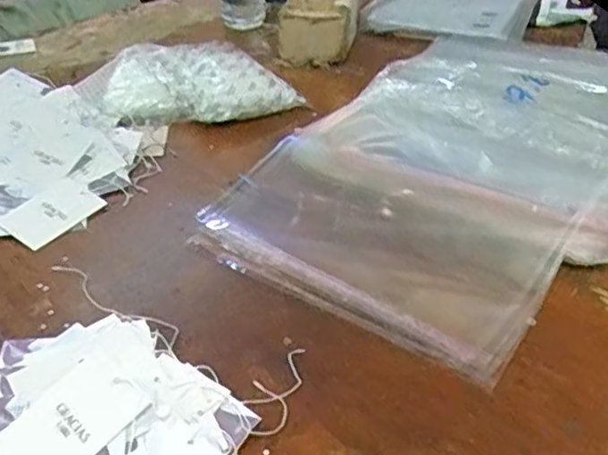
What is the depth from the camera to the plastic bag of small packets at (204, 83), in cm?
86.5
